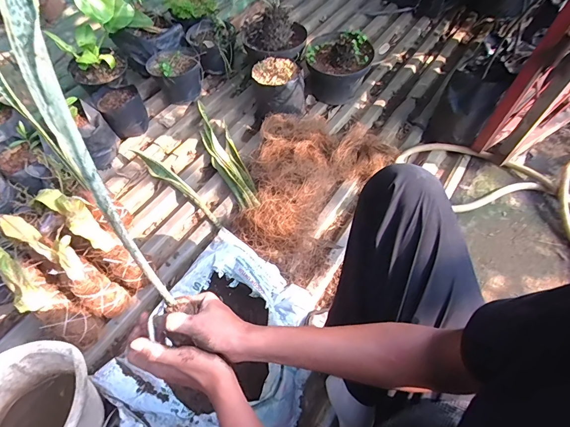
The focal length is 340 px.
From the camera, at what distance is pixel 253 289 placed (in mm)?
746

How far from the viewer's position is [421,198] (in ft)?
1.49

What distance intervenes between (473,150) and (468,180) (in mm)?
118

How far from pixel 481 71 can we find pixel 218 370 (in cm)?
96.7

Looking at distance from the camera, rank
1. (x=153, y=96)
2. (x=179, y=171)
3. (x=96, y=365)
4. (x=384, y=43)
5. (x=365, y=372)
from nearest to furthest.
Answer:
(x=365, y=372) < (x=96, y=365) < (x=179, y=171) < (x=153, y=96) < (x=384, y=43)

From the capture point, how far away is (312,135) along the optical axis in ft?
3.11

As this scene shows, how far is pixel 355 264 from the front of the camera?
0.50 m

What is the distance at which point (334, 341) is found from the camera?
1.421ft

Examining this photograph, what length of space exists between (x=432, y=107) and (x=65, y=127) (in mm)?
1020

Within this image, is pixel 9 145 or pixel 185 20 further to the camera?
pixel 185 20

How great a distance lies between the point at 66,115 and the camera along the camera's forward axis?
35.6 cm

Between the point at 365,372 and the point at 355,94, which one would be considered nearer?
the point at 365,372

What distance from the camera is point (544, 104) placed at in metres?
0.87

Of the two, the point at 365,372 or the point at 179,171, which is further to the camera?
the point at 179,171

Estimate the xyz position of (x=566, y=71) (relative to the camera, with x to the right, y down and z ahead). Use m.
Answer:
(0.643, -0.325, 0.769)

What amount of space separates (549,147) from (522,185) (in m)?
0.23

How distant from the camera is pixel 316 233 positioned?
2.935 feet

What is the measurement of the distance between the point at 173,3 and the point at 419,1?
1000 millimetres

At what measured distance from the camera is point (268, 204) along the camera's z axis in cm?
83.1

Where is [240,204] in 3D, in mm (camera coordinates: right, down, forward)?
(-120, -23, 911)

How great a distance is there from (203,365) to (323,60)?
0.95 m

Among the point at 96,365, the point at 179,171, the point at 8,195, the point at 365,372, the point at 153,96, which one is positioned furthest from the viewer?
the point at 153,96

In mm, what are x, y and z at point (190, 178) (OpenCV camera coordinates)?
(-276, -101, 987)
